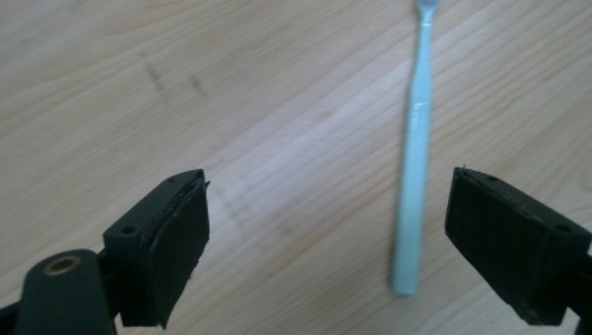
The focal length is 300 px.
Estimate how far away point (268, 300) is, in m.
0.165
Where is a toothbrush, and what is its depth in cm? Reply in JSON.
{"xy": [413, 173], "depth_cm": 16.3}
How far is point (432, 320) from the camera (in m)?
0.156
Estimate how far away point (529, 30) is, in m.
0.171
